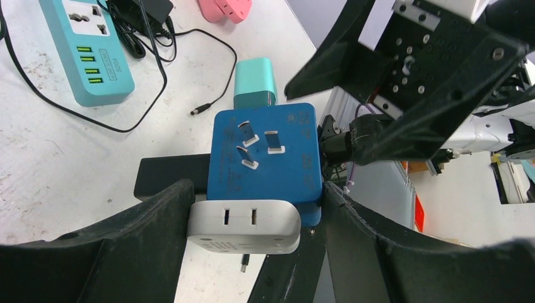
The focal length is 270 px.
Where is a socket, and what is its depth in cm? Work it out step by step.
Location: (81, 23)
Endpoints: (60, 58), (117, 37)
Size in pixels = sqrt((117 - 60)**2 + (58 - 37)**2) = 61 px
Real size ~ 5.6 cm
Distance from the camera = focal length * real size / size in pixels = 270 * 5.6 / 61 = 24.8 cm
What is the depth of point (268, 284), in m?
0.40
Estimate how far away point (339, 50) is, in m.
0.25
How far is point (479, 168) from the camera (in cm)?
253.9
